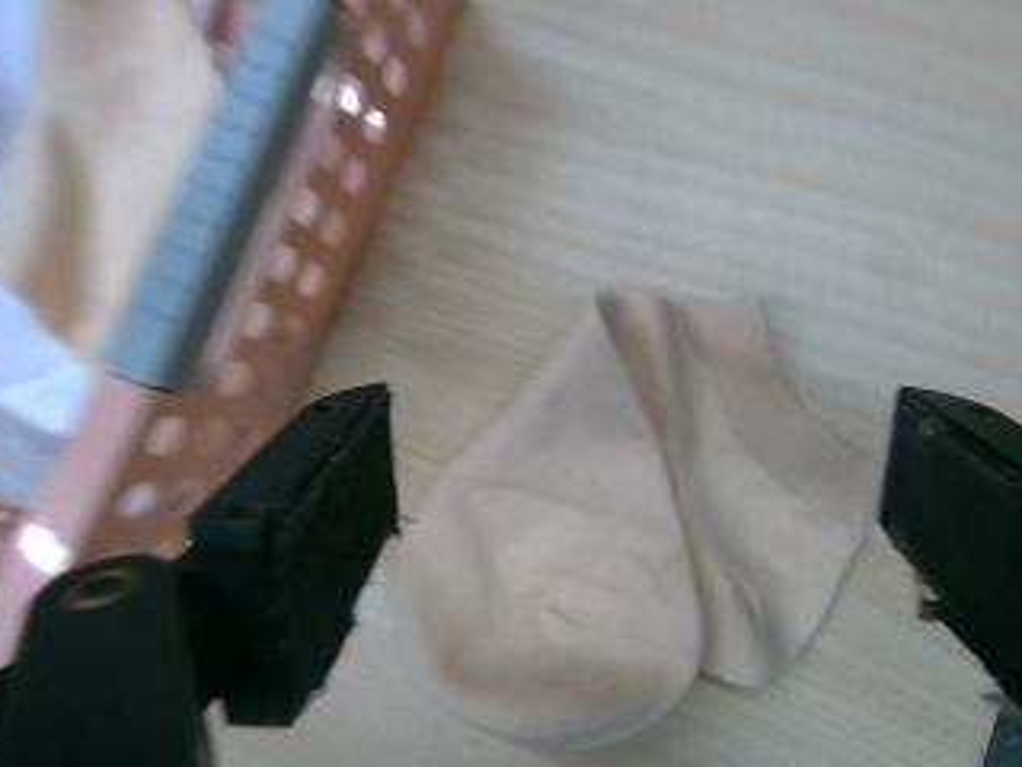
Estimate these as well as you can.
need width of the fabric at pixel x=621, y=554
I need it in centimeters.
12.3 cm
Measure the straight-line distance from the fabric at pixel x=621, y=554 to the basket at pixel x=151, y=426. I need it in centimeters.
11.4 cm
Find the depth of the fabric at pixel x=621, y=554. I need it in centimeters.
18.6 cm
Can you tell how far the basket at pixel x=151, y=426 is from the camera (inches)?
4.9 in
